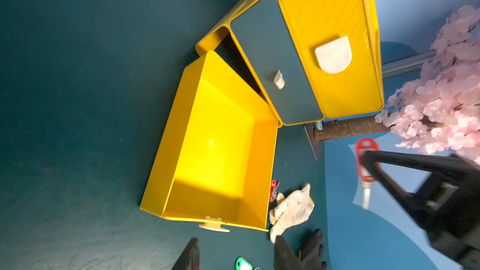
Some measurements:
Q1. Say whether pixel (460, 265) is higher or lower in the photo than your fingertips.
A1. lower

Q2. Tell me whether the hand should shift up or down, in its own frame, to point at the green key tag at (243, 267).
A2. down

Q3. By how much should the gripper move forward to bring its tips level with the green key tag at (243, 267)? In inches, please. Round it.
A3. 5

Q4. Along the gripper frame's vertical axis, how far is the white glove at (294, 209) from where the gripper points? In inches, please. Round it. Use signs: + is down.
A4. 11

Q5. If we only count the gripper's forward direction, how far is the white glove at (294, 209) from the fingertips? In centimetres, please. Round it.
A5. 26

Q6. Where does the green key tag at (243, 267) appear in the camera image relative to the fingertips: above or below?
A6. below

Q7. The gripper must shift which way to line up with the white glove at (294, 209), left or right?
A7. right

